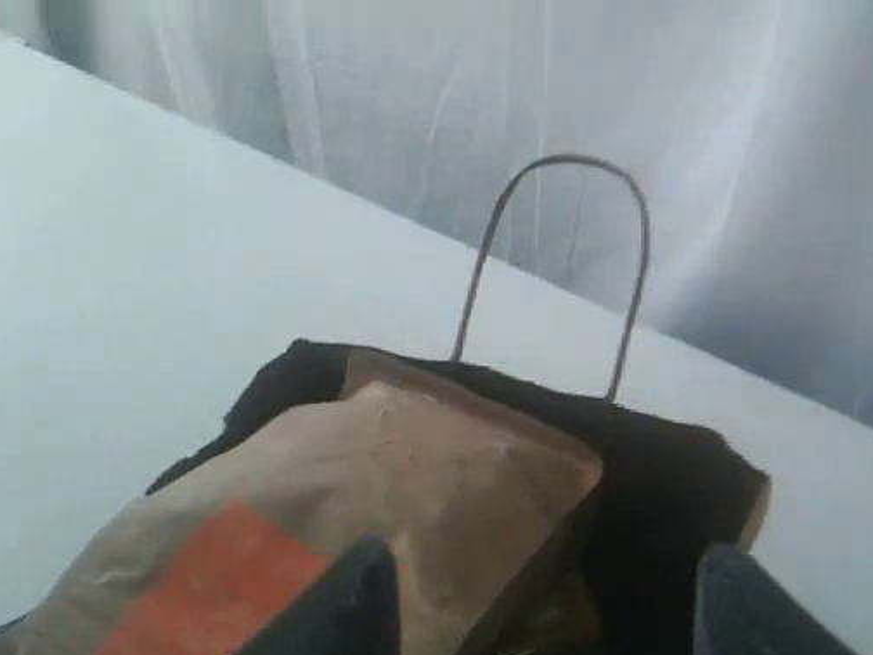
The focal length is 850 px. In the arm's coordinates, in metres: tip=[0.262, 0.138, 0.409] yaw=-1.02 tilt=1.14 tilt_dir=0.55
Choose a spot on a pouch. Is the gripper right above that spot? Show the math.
Pouch: pixel (340, 517)
Going straight down, the gripper lands: below the image
Gap right in the image ≈ -0.064 m
Gap up in the image ≈ 0.108 m
Image right, in the arm's axes = (cos(yaw), sin(yaw)) = (cos(-1.02), sin(-1.02)) = (0.523, -0.852)
Image up, in the arm's axes = (-sin(yaw), cos(yaw)) = (0.852, 0.523)
Move = gap right · image right + gap up · image up = -0.064 · (0.523, -0.852) + 0.108 · (0.852, 0.523) = (0.059, 0.111) m
Goal = tip + move = (0.262, 0.138) + (0.059, 0.111) = (0.321, 0.249) m
Length of the move = √(0.059² + 0.111²) = 0.126 m
Lined up (within 0.02 m)? 0.126 ≥ 0.02, so no
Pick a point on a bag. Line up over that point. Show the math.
Bag: pixel (686, 503)
Going straight down, the gripper lands: below the image
Gap right in the image ≈ 0.066 m
Gap up in the image ≈ 0.151 m
Image right, in the arm's axes = (cos(yaw), sin(yaw)) = (cos(-1.02), sin(-1.02)) = (0.523, -0.852)
Image up, in the arm's axes = (-sin(yaw), cos(yaw)) = (0.852, 0.523)
Move = gap right · image right + gap up · image up = 0.066 · (0.523, -0.852) + 0.151 · (0.852, 0.523) = (0.163, 0.023) m
Goal = tip + move = (0.262, 0.138) + (0.163, 0.023) = (0.425, 0.161) m
Length of the move = √(0.163² + 0.023²) = 0.165 m
Lined up before the move (within 0.02 m)? 0.165 ≥ 0.02, so no
